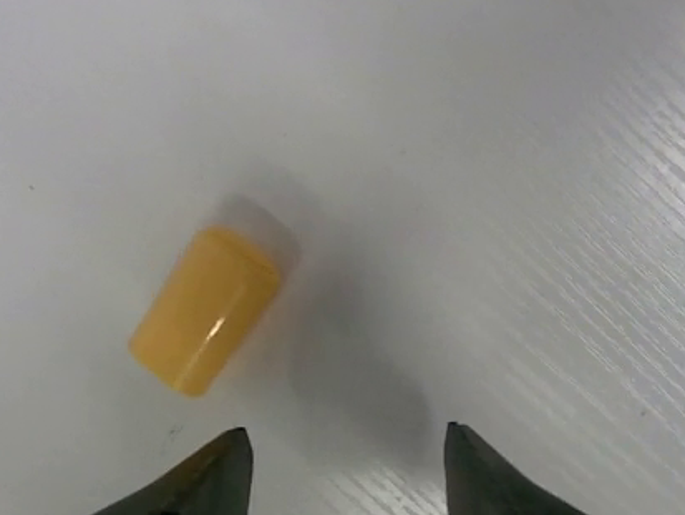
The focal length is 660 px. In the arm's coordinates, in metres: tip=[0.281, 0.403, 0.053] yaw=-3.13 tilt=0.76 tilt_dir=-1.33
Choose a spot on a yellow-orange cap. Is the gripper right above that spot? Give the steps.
Yellow-orange cap: pixel (224, 279)
Spot straight below the gripper: (366, 419)
Error right in the picture ≈ -0.030 m
Error up in the picture ≈ 0.036 m
Picture right, in the arm's axes = (cos(yaw), sin(yaw)) = (cos(-3.13), sin(-3.13)) = (-1.000, -0.012)
Picture up, in the arm's axes = (-sin(yaw), cos(yaw)) = (0.012, -1.000)
Move = error right · picture right + error up · picture up = -0.030 · (-1.000, -0.012) + 0.036 · (0.012, -1.000) = (0.030, -0.036) m
Goal = tip + move = (0.281, 0.403) + (0.030, -0.036) = (0.311, 0.367) m
Distance to move = √(0.030² + (-0.036)²) = 0.047 m
Lined up (within 0.02 m)? 0.047 ≥ 0.02, so no
